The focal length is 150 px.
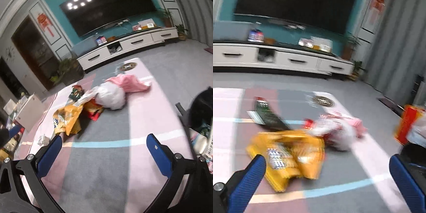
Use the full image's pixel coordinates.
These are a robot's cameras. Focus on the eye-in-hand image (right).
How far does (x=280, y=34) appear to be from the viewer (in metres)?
1.85

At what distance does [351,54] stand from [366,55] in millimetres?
449

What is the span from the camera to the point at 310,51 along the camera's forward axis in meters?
1.90

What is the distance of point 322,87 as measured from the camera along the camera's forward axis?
191.0 centimetres

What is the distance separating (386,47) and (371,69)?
0.53 m

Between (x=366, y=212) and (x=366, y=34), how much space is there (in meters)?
2.77

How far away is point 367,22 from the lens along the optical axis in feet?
7.49

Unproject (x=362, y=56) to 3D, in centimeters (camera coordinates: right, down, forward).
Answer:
(80.6, -95.6, 264.6)

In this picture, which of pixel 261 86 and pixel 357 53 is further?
pixel 357 53

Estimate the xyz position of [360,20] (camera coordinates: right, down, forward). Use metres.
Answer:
(0.691, -1.488, 2.222)

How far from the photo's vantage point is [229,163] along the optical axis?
0.750 ft

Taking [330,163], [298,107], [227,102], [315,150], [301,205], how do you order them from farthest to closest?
[298,107] → [227,102] → [330,163] → [315,150] → [301,205]

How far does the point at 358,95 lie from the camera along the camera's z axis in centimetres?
205.8

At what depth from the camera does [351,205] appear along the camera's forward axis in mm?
223

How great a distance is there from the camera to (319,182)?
0.835 feet

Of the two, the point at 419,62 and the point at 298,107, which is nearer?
the point at 298,107

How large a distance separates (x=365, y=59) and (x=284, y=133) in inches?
110.62
